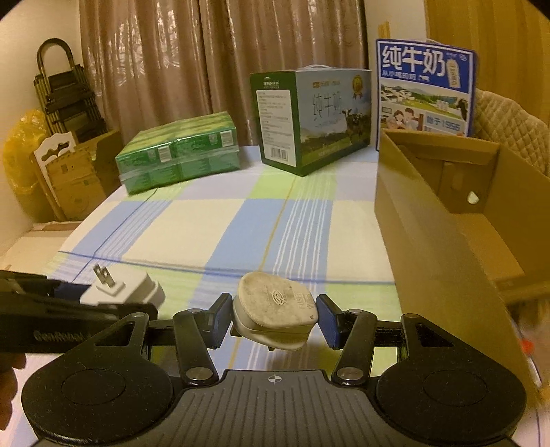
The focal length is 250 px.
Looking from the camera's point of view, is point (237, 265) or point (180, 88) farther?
point (180, 88)

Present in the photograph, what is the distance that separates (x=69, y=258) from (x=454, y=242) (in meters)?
0.522

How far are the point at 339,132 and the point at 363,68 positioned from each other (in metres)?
0.941

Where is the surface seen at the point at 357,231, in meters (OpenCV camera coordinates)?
(0.114, -0.009, 0.338)

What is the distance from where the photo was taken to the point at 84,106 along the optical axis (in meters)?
1.331

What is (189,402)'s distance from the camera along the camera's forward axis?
47 mm

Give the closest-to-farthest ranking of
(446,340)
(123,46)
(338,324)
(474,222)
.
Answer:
1. (446,340)
2. (338,324)
3. (474,222)
4. (123,46)

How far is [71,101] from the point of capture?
3.949 ft

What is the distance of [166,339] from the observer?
0.087 meters

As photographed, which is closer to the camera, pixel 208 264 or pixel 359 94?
pixel 208 264

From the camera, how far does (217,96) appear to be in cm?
124.6

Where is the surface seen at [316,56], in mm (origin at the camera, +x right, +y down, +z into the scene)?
(220, -935, 1073)

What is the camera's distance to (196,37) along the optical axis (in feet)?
3.540

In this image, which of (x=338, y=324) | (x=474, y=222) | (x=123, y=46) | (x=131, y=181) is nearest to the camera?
(x=338, y=324)

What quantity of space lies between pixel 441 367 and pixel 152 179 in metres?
0.563

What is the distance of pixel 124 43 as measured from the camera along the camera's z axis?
1.098 meters

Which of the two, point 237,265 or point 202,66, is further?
point 202,66

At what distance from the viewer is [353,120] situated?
519 millimetres

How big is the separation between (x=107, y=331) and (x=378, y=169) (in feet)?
1.127

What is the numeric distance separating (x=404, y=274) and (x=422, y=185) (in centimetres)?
9.5

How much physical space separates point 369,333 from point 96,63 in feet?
7.165

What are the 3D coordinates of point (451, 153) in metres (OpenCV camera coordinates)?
(0.249, -0.119, 0.285)

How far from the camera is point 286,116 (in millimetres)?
430
